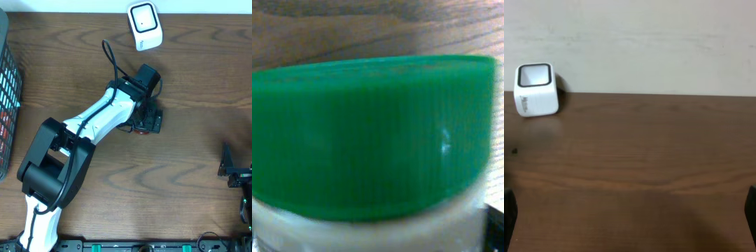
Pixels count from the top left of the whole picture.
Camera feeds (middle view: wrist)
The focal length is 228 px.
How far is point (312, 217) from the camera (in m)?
0.088
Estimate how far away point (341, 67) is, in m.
0.090
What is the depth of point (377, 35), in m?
0.090
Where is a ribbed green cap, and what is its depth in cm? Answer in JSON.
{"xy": [360, 133], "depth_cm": 8.4}
